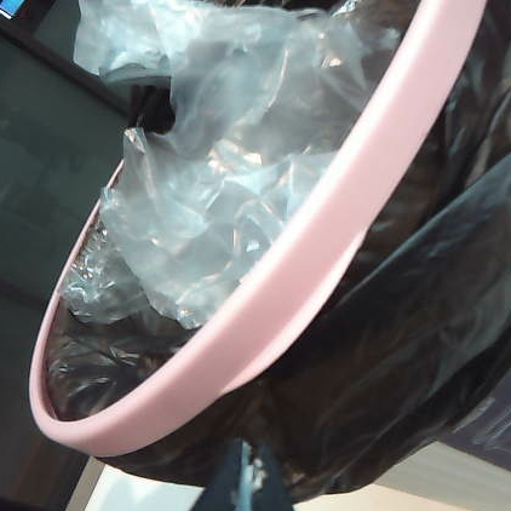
The straight-line distance between the gripper tips and the glossy crinkled black garbage bag @ x=503, y=220 is 7.5 cm.
